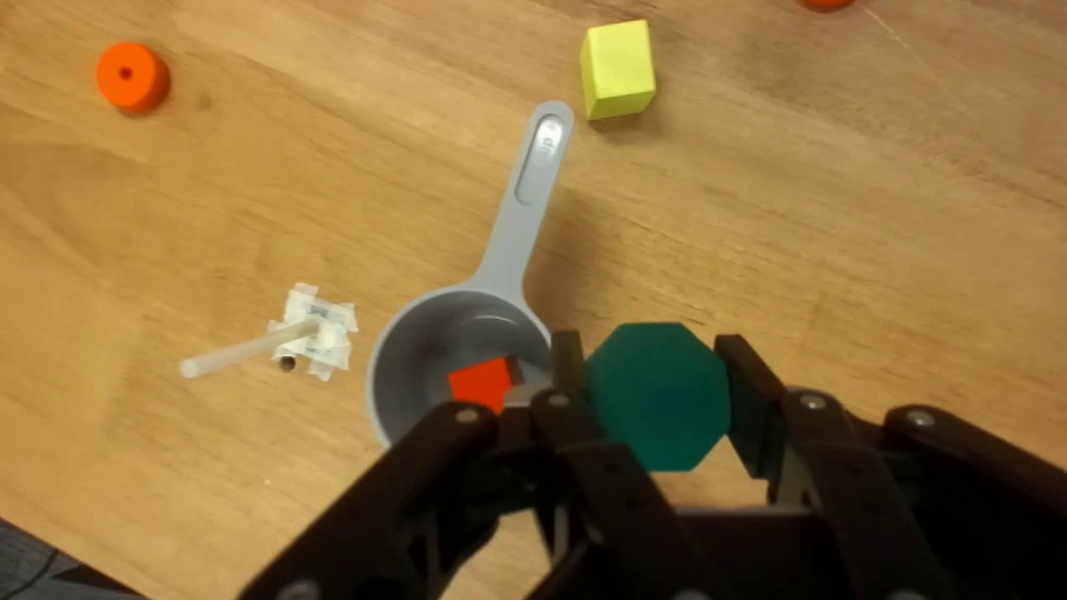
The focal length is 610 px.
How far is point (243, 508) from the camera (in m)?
0.331
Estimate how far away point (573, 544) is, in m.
0.097
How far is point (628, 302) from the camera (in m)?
0.309
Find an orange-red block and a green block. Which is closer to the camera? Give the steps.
Orange-red block: at (483, 384), depth ≈ 27.7 cm
Green block: at (658, 395), depth ≈ 15.3 cm
Compare the depths: 15.3 < 27.7
Closer to the camera: green block
